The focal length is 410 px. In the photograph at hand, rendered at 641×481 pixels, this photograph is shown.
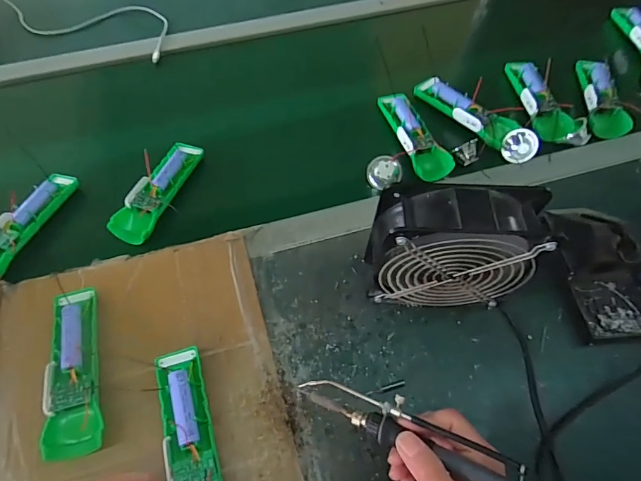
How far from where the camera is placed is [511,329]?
0.445m

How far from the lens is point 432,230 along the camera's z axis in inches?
13.57

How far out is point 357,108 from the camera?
2.453 ft

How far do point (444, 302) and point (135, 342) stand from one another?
327mm

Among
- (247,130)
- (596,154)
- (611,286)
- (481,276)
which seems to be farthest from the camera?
(247,130)

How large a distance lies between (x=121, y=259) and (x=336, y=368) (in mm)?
273

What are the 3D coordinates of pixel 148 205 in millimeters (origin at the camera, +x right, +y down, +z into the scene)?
(-210, -43, 492)

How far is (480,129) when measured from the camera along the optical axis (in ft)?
1.824

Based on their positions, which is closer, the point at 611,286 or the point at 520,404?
the point at 520,404

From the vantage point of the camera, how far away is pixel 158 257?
467 mm

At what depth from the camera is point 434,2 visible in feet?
2.271

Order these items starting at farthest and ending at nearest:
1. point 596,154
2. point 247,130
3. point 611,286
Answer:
point 247,130, point 596,154, point 611,286

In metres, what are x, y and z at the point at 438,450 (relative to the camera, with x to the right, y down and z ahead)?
(0.086, 0.153, 0.310)

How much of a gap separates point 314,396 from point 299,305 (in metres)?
0.119

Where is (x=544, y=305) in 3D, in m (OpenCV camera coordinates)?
(0.233, 0.068, 0.451)

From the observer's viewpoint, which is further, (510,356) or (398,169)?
(398,169)

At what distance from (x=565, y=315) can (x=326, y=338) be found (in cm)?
24.8

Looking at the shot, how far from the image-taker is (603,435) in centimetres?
38.5

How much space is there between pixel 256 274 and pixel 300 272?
5.0 cm

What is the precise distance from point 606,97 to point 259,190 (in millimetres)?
563

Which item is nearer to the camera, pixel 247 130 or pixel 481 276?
pixel 481 276

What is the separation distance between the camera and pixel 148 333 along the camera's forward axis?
42.6 cm

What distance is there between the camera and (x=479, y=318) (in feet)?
1.479
